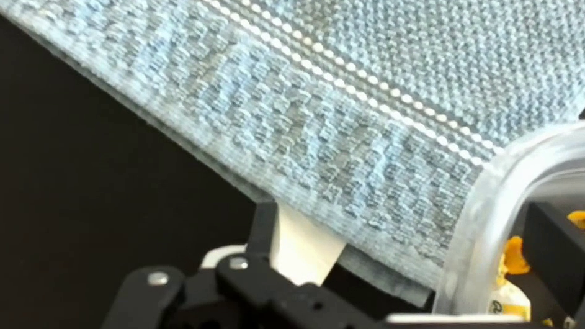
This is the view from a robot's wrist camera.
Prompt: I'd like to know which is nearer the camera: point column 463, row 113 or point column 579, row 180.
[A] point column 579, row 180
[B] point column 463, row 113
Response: [A] point column 579, row 180

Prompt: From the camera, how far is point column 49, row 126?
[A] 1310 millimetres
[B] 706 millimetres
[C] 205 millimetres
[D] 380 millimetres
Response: [C] 205 millimetres

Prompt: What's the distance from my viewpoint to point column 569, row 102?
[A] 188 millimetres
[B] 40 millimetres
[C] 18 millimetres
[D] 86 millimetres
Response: [A] 188 millimetres

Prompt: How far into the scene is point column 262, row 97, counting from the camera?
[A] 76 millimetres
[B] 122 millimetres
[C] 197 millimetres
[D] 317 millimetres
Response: [C] 197 millimetres

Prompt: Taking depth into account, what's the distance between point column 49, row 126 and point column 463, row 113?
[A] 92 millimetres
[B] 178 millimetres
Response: [B] 178 millimetres

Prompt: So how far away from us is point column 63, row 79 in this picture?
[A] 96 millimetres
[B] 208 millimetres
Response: [B] 208 millimetres

